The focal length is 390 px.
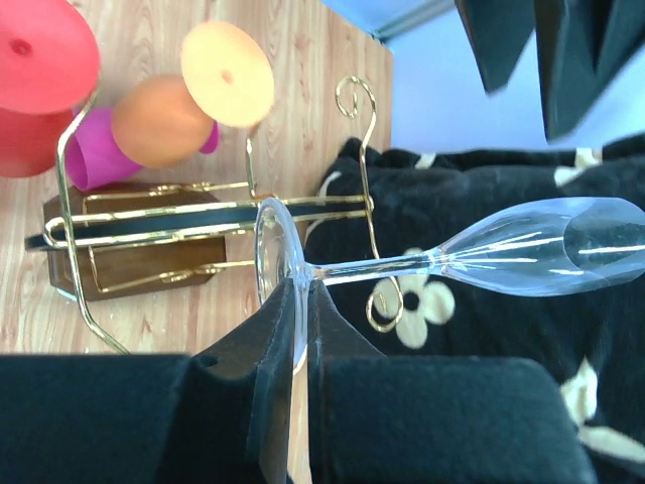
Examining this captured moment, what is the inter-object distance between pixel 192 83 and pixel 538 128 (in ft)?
1.991

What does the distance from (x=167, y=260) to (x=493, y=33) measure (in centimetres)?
42.2

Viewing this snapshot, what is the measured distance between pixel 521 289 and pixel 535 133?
22.36 inches

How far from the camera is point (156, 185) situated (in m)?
0.509

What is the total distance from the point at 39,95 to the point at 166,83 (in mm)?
129

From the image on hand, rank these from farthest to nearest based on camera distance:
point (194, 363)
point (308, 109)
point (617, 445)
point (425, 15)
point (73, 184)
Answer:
point (425, 15), point (308, 109), point (73, 184), point (617, 445), point (194, 363)

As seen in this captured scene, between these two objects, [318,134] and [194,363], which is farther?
[318,134]

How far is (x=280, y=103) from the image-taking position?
2.175ft

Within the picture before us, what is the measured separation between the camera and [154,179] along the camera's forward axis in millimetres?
512

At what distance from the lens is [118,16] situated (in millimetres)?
489

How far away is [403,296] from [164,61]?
0.444m

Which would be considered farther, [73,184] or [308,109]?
[308,109]

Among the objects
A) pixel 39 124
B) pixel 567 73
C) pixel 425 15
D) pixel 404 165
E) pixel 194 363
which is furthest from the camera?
pixel 425 15

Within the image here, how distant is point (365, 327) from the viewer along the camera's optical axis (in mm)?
520

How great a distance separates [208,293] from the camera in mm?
558

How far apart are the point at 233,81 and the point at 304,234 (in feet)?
1.291

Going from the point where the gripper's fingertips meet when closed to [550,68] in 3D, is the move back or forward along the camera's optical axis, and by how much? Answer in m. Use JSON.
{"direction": "forward", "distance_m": 0.030}

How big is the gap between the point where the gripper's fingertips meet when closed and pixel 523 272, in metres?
0.117

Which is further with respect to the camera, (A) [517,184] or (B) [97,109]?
(A) [517,184]

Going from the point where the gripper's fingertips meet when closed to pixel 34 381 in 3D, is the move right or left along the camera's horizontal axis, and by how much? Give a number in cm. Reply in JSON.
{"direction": "left", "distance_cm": 1.8}

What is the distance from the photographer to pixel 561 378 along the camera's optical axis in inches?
14.46

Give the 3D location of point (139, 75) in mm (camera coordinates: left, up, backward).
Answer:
(234, 213, -505)

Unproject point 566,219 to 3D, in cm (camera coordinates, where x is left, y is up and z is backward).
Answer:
(-12.4, 1.0, -19.5)

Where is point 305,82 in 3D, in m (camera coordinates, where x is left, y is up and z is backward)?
(0.025, 0.284, -0.706)

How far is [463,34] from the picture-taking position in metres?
0.775

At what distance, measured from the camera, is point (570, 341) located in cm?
36.1

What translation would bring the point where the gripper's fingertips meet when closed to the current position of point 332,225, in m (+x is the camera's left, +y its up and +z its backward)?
(-0.025, 0.040, -0.428)
